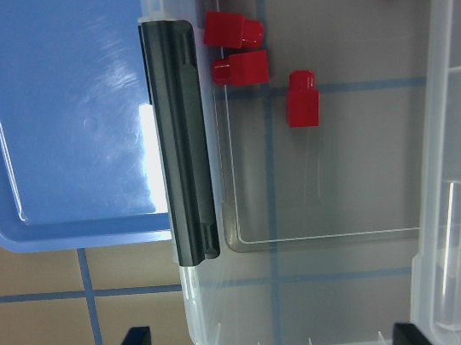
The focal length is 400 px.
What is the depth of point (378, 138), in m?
0.454
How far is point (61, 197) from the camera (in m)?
0.466
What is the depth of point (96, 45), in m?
0.418
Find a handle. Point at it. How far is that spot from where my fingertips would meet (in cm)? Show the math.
Where the fingertips would meet: pixel (269, 333), depth ≈ 16.0 cm
Handle: pixel (169, 53), depth ≈ 26.0 cm
Forward = object depth − fingertip depth = 26.0 − 16.0 = 10.0 cm
Right of the fingertips ≈ -5.8 cm
Down from the fingertips ≈ -14.8 cm
Distance = √(forward² + right² + down²) = √(10.0² + (-5.8)² + (-14.8)²) = 18.8 cm
